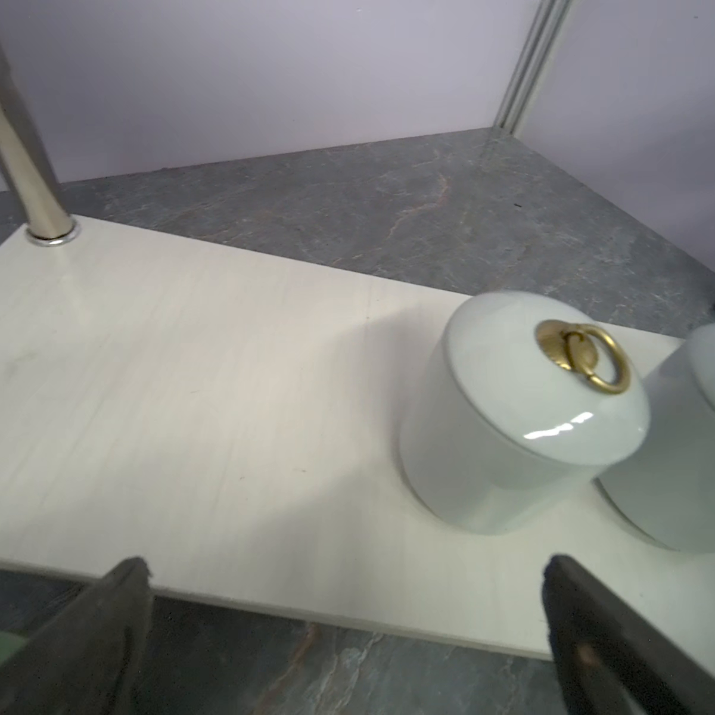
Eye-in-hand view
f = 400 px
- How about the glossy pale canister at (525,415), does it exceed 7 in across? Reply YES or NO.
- NO
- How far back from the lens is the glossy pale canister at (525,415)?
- approximately 5.0 in
